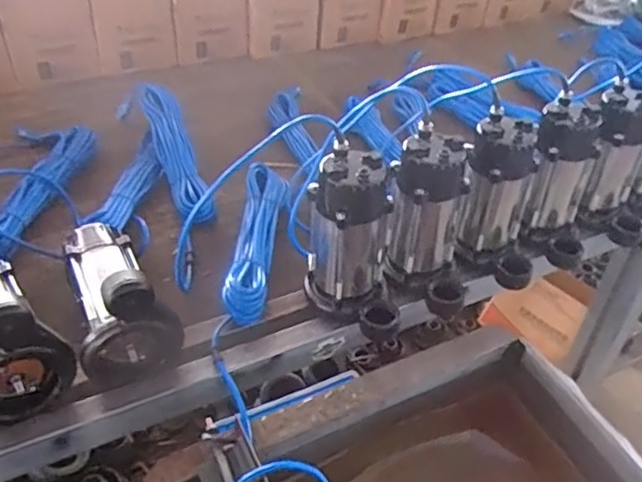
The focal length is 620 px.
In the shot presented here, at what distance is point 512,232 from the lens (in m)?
0.964

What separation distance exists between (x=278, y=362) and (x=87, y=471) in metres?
0.842

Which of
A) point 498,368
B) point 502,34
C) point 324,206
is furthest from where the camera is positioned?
point 502,34

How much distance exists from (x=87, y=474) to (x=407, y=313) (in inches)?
37.39

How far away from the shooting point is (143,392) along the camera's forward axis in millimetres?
781

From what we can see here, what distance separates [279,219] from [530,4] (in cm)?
112.7

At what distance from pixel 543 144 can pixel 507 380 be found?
368 millimetres

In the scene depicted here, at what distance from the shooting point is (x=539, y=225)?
1.000 m

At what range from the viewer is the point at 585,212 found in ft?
3.427

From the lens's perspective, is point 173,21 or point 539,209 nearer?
point 539,209

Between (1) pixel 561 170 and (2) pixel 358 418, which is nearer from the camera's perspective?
(2) pixel 358 418

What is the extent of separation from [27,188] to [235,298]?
45.5 centimetres

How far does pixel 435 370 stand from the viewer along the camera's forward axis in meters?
0.860

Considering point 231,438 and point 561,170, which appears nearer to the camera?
point 231,438

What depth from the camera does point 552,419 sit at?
0.913 metres

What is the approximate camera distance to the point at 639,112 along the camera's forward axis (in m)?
0.950

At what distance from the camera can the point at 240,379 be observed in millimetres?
823

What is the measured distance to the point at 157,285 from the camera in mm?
872

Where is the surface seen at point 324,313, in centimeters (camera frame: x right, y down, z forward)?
(0.5, 10.4, 88.2)

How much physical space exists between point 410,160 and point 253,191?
334 millimetres

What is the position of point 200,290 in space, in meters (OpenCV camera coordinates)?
(-0.182, 0.074, 0.936)

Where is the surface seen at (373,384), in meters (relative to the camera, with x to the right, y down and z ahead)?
(0.070, 0.191, 0.818)

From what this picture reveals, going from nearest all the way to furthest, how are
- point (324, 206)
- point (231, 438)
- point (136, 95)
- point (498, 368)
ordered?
1. point (231, 438)
2. point (324, 206)
3. point (498, 368)
4. point (136, 95)
